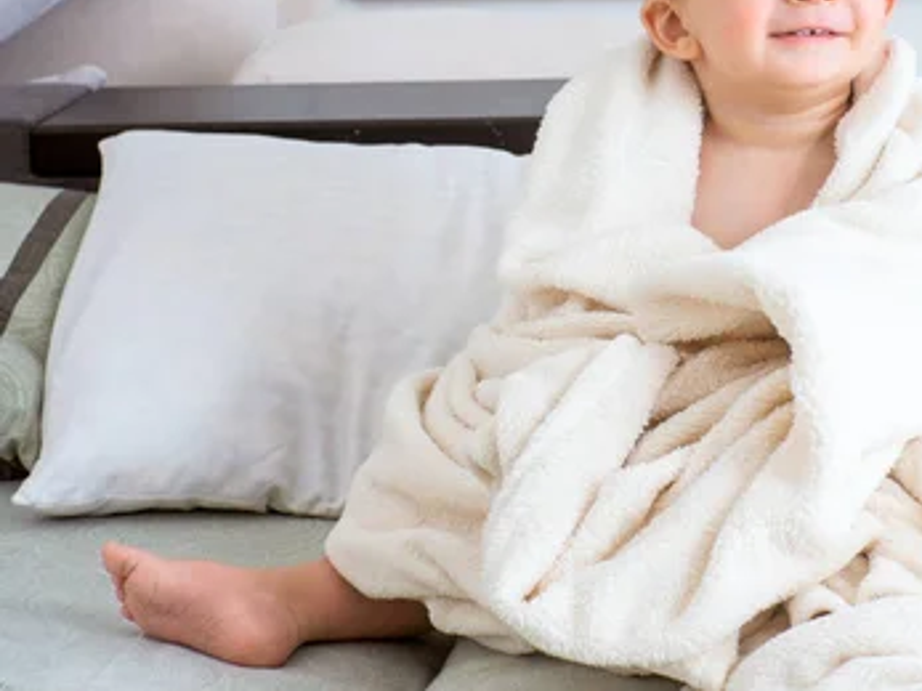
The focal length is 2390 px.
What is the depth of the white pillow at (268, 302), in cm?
183.0
